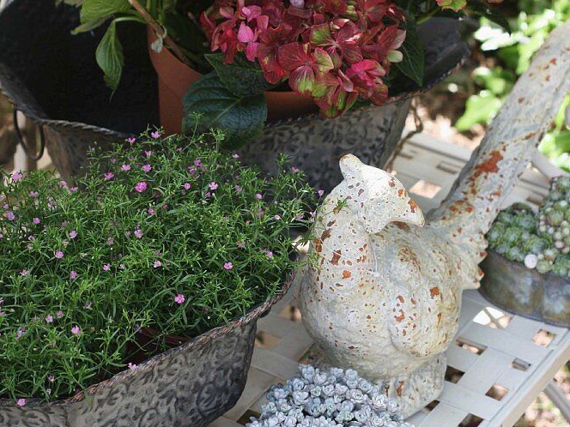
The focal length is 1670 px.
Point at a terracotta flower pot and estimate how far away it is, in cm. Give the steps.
Position in the image: (186, 77)
Edge pixels: (158, 82), (313, 111)
Span in pixels = √((313 − 158)² + (111 − 82)²) = 158 px
True span ≈ 14.8 cm
Depth = focal length × true span ÷ span in pixels = 1670 × 14.8 ÷ 158 = 156.4 cm
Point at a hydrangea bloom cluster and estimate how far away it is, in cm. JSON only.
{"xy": [310, 19], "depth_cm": 145.1}
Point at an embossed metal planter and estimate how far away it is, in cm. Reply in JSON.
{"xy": [109, 418], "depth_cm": 132.9}
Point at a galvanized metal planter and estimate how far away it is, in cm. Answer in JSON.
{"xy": [104, 119], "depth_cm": 172.3}
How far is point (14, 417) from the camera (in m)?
1.30
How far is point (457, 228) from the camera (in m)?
1.61
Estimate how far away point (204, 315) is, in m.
1.38
